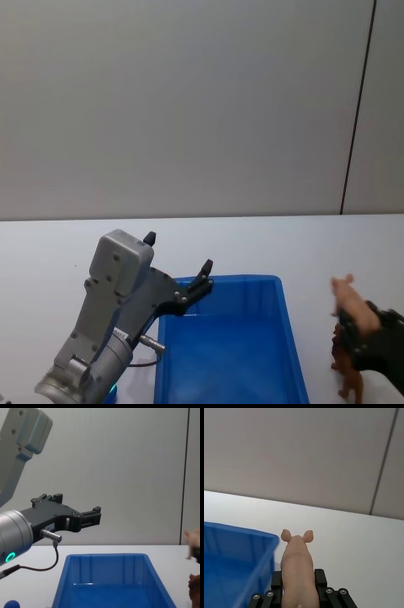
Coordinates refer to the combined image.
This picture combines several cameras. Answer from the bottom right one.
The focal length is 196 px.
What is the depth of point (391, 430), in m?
0.414
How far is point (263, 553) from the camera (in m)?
0.341
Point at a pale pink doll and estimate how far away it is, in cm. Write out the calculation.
Position in the image: (297, 565)
Edges: (282, 573), (314, 573)
Size in the image = 314 - 282 = 32 px
Actual size ≈ 2.7 cm
Depth = focal length · actual size / size in the image = 196 · 2.7 / 32 = 16.5 cm
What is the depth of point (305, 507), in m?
0.549
